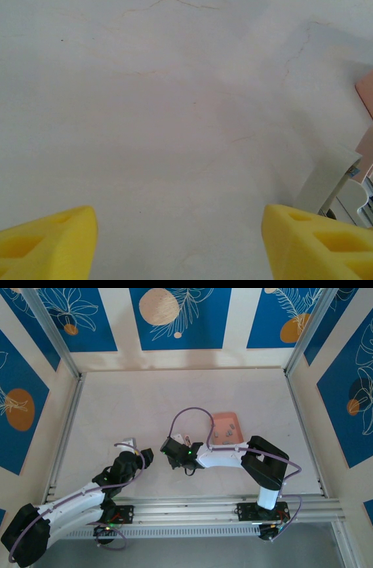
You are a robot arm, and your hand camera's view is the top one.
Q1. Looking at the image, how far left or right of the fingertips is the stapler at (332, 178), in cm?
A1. Right: 9.5 centimetres.

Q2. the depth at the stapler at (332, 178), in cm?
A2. Roughly 15.8 centimetres.

